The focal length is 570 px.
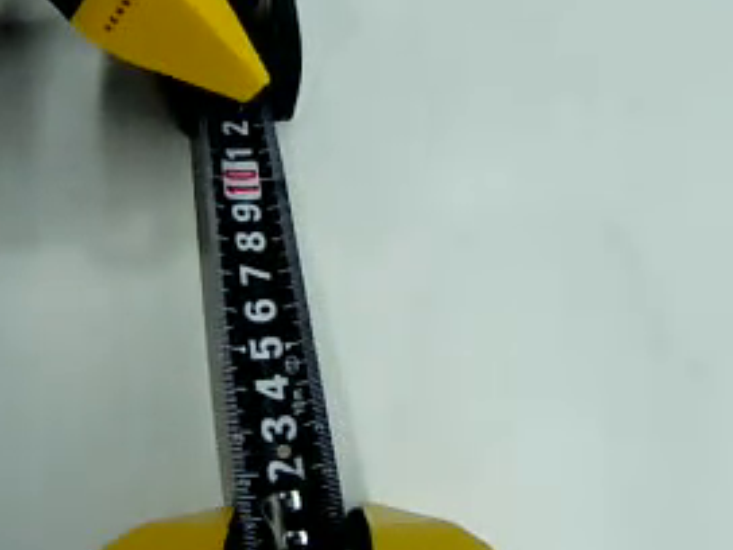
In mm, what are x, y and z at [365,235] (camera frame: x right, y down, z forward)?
(0, -11, 161)

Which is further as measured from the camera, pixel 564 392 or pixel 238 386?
pixel 564 392

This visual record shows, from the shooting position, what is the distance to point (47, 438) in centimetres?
12.9

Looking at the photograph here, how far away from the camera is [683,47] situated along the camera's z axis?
211 millimetres

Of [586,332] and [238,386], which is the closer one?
[238,386]

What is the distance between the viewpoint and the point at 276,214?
0.487ft

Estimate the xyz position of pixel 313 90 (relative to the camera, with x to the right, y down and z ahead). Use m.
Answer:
(-0.017, -0.061, 0.183)

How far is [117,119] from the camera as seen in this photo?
0.570 ft

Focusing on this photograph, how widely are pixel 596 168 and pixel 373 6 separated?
0.103 metres

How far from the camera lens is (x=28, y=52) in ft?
0.613

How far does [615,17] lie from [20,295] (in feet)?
0.825

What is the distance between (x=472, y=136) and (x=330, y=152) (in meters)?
0.047

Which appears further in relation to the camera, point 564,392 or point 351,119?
point 351,119

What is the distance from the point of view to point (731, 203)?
0.177 meters

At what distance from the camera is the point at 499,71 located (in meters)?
0.193

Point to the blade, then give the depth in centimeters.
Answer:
(260, 311), 13.4 centimeters

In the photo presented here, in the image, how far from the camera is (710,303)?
16.0cm
